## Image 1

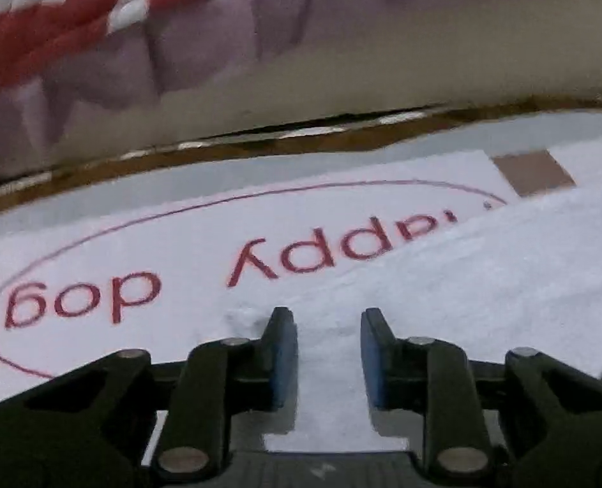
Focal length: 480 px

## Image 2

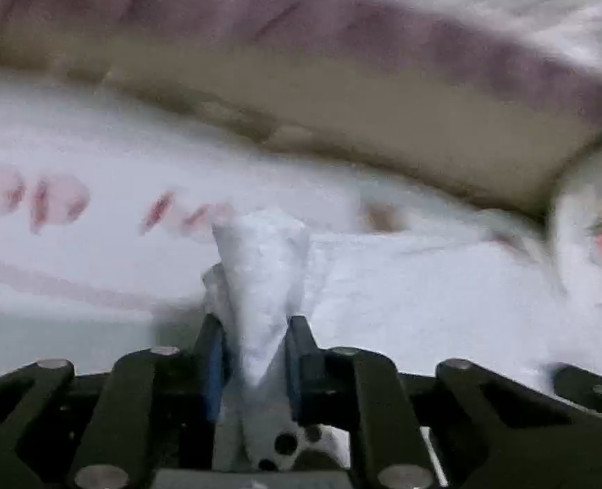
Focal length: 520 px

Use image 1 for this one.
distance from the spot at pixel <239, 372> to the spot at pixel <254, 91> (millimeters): 198
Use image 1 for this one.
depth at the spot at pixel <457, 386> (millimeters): 81
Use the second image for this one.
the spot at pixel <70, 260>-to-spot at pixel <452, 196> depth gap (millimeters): 312
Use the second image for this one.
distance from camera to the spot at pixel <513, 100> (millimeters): 405
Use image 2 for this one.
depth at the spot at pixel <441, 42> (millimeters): 336
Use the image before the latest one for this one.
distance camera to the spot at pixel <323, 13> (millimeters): 227
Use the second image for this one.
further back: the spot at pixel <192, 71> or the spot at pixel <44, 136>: spot at pixel <192, 71>
